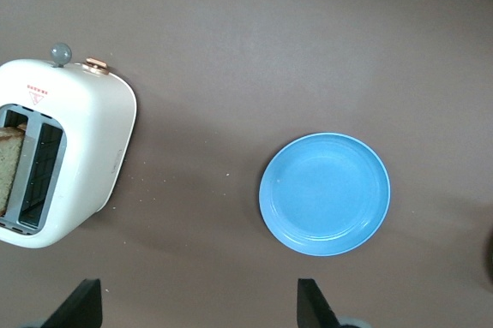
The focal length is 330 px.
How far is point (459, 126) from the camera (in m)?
0.503
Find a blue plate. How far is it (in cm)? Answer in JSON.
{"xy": [324, 195], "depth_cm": 53.0}
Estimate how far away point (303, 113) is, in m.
0.512
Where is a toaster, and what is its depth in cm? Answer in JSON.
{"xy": [75, 110], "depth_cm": 36.3}
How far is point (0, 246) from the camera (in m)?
0.588
